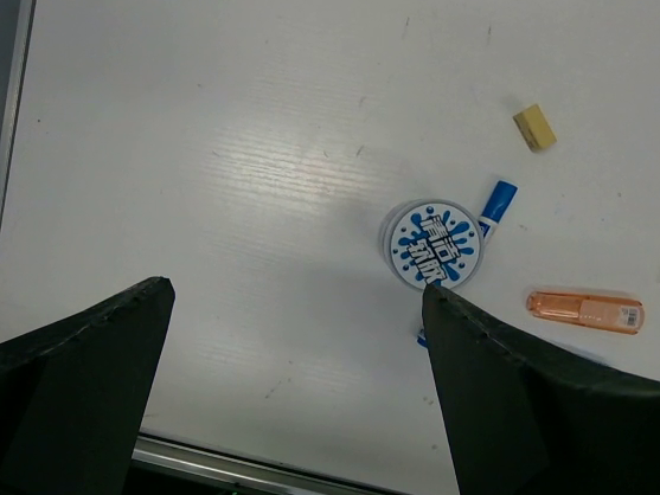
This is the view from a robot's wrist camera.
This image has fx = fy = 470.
Question: How distant is pixel (284, 377) from pixel (576, 344)? I need it in millimetres. A rough figure will do. Don't use digits.
Answer: two hundred thirty-eight millimetres

Question: How distant is pixel (341, 224) from pixel (254, 265)? I need it in millimetres. A rough figure will do. Don't use digits.
Answer: eighty millimetres

Question: How distant is pixel (467, 184) from pixel (330, 313)? I need it in millimetres. A rough figure will do. Don't use digits.
Answer: one hundred fifty-one millimetres

Question: Is pixel (576, 344) at less than 620 millimetres from the camera?
Answer: yep

Question: Distance of pixel (467, 184) from the lens? I need it in millimetres. A rough figure will do. Don't use digits.
Answer: three hundred seventy-one millimetres

